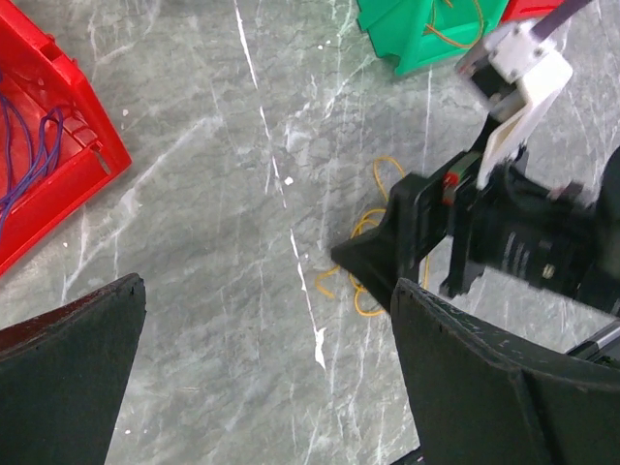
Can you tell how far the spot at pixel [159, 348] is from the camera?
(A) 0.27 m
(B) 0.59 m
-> (A) 0.27 m
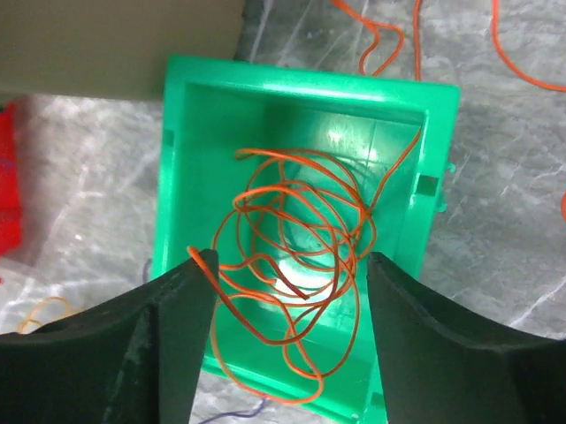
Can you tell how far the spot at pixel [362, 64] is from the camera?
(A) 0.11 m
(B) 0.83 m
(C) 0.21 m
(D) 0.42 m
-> (C) 0.21 m
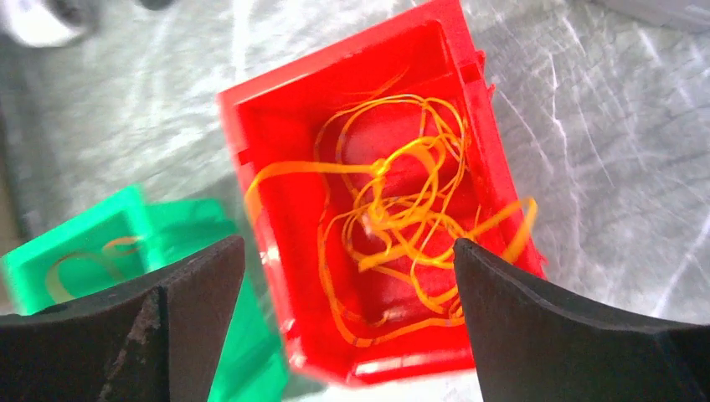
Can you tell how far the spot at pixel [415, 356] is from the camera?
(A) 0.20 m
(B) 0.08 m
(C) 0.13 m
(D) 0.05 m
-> (A) 0.20 m
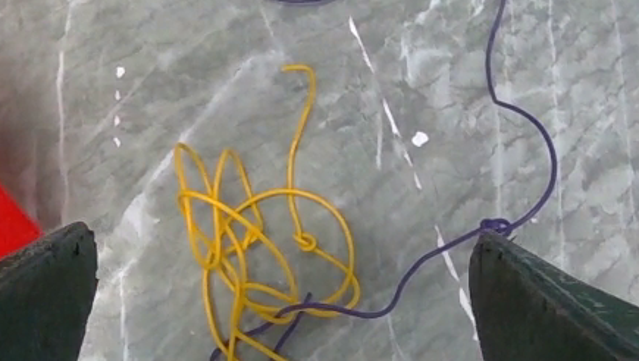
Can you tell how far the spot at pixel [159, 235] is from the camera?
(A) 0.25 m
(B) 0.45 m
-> (A) 0.25 m
